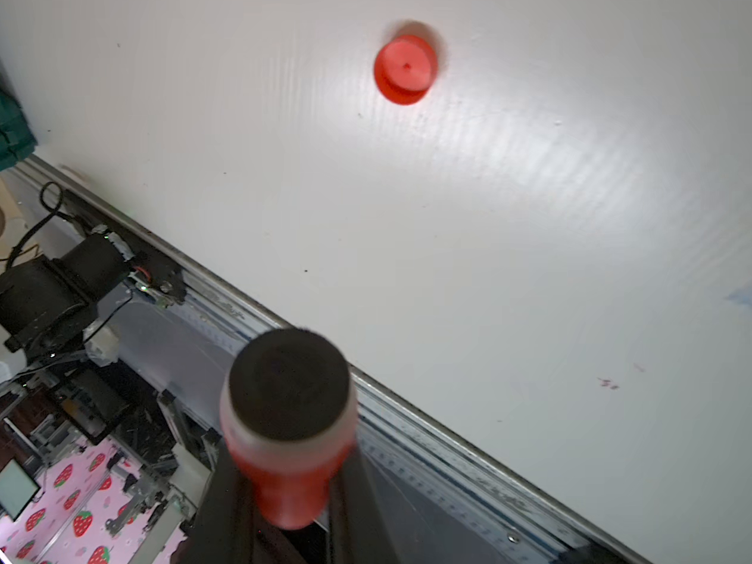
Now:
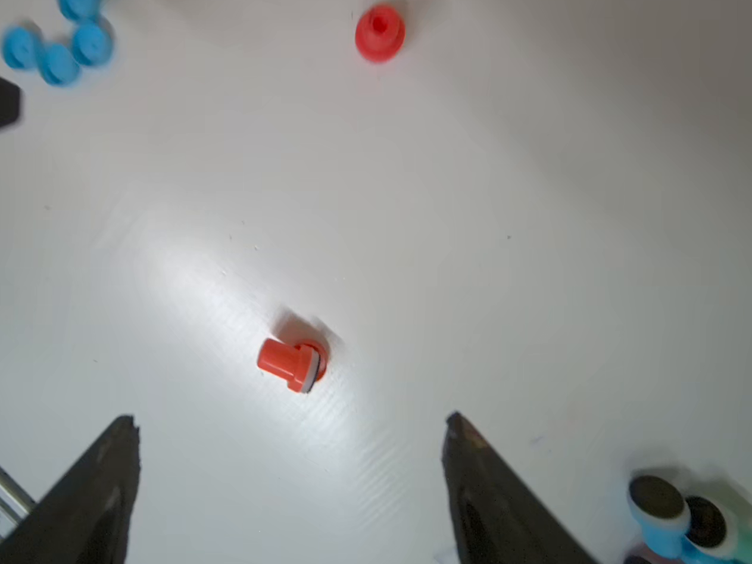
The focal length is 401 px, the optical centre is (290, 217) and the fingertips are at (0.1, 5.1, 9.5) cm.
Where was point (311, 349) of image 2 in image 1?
[413, 46]
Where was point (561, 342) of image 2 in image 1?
out of view
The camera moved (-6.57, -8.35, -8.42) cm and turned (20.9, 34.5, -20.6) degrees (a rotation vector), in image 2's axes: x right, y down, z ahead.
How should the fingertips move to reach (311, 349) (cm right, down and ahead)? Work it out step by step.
Same point in image 1: (413, 46)
Lens distortion: small, but non-square pixels can throw off triangulation
Estimated depth: about 26.0 cm
Right of the camera: about 1.4 cm
Down from the camera: about 8.0 cm
Offset = (right, down, depth) - fingertips = (1.4, 8.0, 26.0) - (0.1, 5.1, 9.5) = (1.3, 2.9, 16.5) cm
Would the fingertips close on that exact spot? no
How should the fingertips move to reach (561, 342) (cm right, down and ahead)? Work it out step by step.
Same point in image 1: out of view, so can't triangulate
Estimated depth: about 23.9 cm
Right of the camera: about 16.1 cm
Down from the camera: about 7.0 cm
Offset = (right, down, depth) - fingertips = (16.1, 7.0, 23.9) - (0.1, 5.1, 9.5) = (16.0, 1.9, 14.4) cm
Would the fingertips close on that exact spot? no
